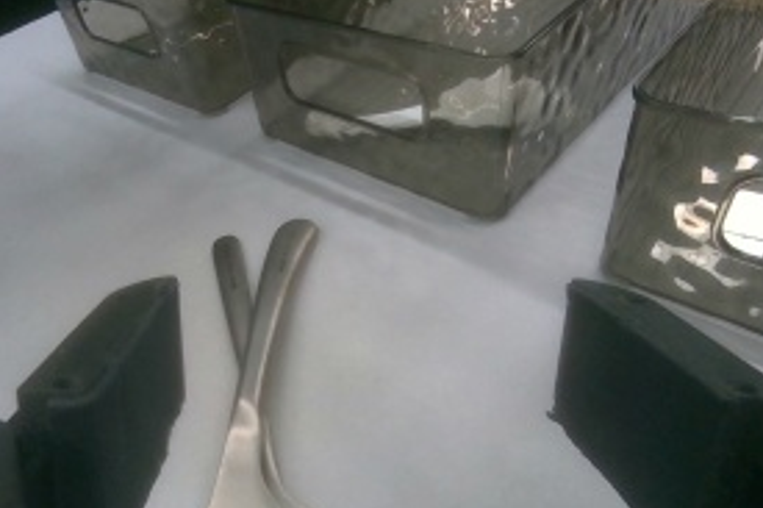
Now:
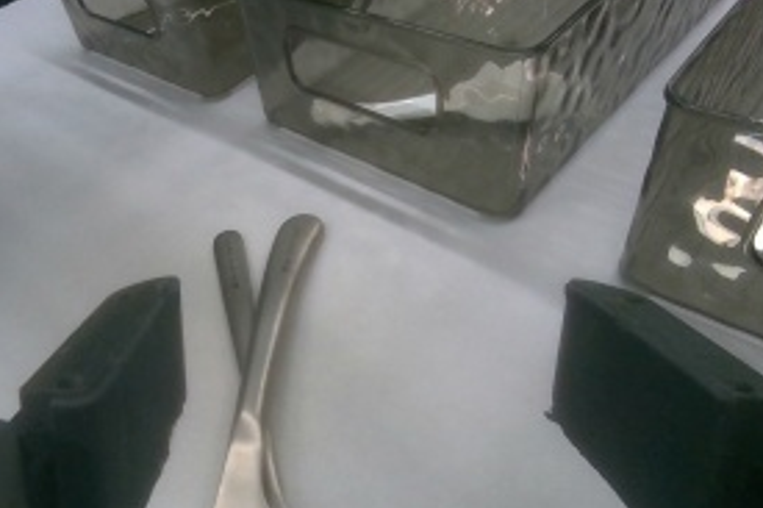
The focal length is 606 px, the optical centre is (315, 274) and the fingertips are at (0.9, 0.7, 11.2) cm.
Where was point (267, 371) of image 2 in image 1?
[264, 365]
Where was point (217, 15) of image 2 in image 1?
[215, 36]
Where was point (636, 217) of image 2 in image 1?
[614, 214]
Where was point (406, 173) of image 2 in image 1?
[396, 179]
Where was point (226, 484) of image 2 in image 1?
[225, 465]
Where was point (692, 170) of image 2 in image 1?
[665, 167]
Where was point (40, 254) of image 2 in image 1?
[43, 262]
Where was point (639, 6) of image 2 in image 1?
[613, 18]
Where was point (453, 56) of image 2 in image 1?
[437, 65]
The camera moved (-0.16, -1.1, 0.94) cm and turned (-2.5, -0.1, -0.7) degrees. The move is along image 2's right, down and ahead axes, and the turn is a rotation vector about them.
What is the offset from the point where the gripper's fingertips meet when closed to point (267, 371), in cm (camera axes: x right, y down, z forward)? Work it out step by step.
Same point in image 1: (264, 365)
Lens distortion: small
With the camera's turn undone = (264, 365) rotated by (2.5, 0.1, 0.7) degrees = (264, 337)
Disparity in y = 337 - 371 = -34 px
Pixels from centre = 337 - 274 = 63 px
Depth = (focal length * move down - pixels from centre * move ahead) / disparity = (606 * (-1.1) - 63 * 0.94) / (-34) = (-666.6 - 59.22) / (-34) = -725.82 / (-34) = 21.3 cm
Right of the camera = (x - centre x) * depth / focal length = (267 - 315) * 21.3 / 606 = -1.7 cm
Down from the camera = (y - centre y) * depth / focal length = (371 - 274) * 21.3 / 606 = 3.4 cm
From the fingertips = (right, down, depth) - fingertips = (-1.7, 3.4, 21.3) - (0.9, 0.7, 11.2) = (-2.6, 2.7, 10.1) cm
Between the fingers? no
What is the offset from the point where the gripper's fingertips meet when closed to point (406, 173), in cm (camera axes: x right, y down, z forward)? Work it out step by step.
Same point in image 1: (396, 179)
Lens distortion: small
With the camera's turn undone = (396, 179) rotated by (2.5, 0.1, 0.7) degrees = (399, 153)
Disparity in y = 153 - 173 = -20 px
Pixels from centre = 153 - 274 = -121 px
Depth = (focal length * move down - pixels from centre * move ahead) / disparity = (606 * (-1.1) - (-121) * 0.94) / (-20) = (-666.6 - (-113.74)) / (-20) = -552.86 / (-20) = 27.6 cm
Right of the camera = (x - centre x) * depth / focal length = (406 - 315) * 27.6 / 606 = 4.1 cm
Down from the camera = (y - centre y) * depth / focal length = (173 - 274) * 27.6 / 606 = -4.6 cm
From the fingertips = (right, down, depth) - fingertips = (4.1, -4.6, 27.6) - (0.9, 0.7, 11.2) = (3.2, -5.3, 16.4) cm
Between the fingers? no
